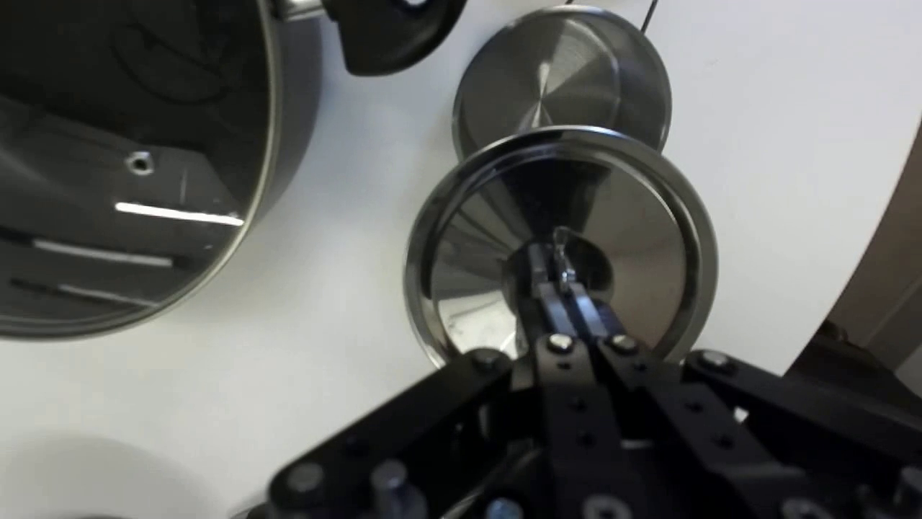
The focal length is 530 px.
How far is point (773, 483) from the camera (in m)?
0.078
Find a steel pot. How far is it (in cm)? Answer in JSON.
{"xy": [158, 89], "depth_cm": 29.7}
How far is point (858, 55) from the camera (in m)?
0.278
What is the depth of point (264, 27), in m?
0.183
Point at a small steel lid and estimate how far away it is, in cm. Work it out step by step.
Pixel: (574, 181)
Opposite edges: (408, 248), (713, 237)
Size in pixels = sqrt((713 - 408)**2 + (248 - 237)**2) = 305 px
True size ~ 9.9 cm
Depth = focal length * true size / size in pixels = 530 * 9.9 / 305 = 17.2 cm
